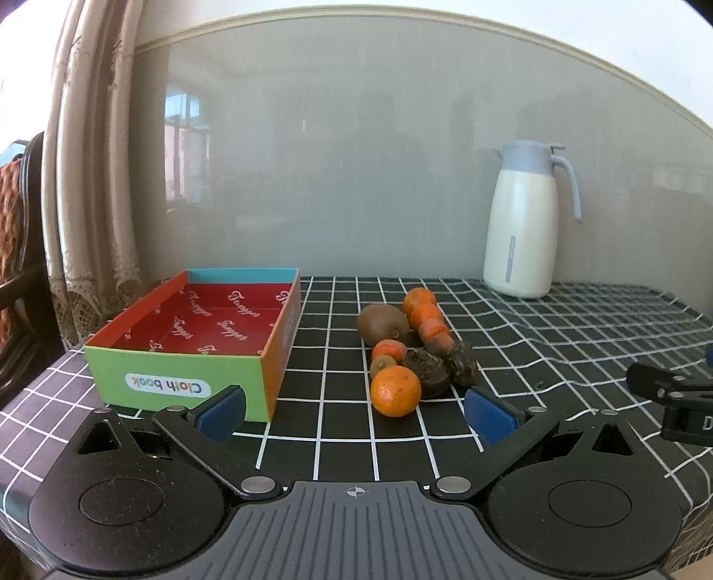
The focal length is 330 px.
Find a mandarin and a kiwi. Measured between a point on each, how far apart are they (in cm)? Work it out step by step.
Mandarin: at (396, 391), depth ≈ 24.0 cm
Kiwi: at (383, 324), depth ≈ 33.9 cm
Offset in the image plane ≈ 4.5 cm
Depth offset = 33.9 - 24.0 = 9.9 cm
Distance = √(offset in the image plane² + depth offset²) = √(4.5² + 9.9²) = 10.9 cm
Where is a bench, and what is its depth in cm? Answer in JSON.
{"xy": [579, 321], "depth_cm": 43.3}
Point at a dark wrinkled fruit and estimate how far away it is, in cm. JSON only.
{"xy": [427, 372], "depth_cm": 27.5}
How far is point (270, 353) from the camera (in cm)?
24.1
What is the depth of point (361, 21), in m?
0.470
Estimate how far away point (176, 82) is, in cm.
50.2
